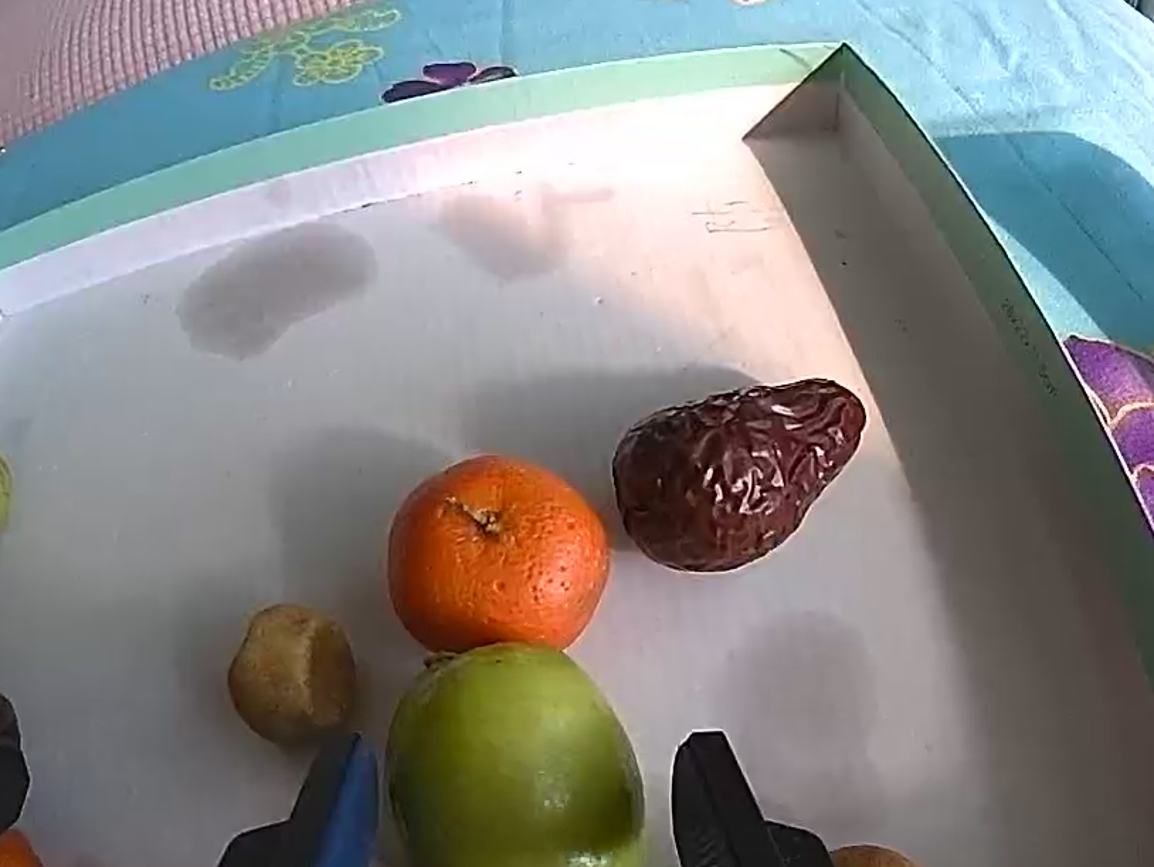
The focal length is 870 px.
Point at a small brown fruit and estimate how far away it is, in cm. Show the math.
Location: (291, 671)
Opposite edges: (228, 694), (354, 658)
Size in pixels = √((354 - 228)² + (694 - 658)²) = 131 px
Real size ≈ 2.5 cm
Depth = focal length × real size / size in pixels = 870 × 2.5 / 131 = 16.6 cm
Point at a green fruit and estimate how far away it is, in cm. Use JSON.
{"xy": [515, 805], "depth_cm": 11.8}
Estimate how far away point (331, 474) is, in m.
0.20
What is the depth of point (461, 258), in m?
0.23
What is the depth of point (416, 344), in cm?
21.4
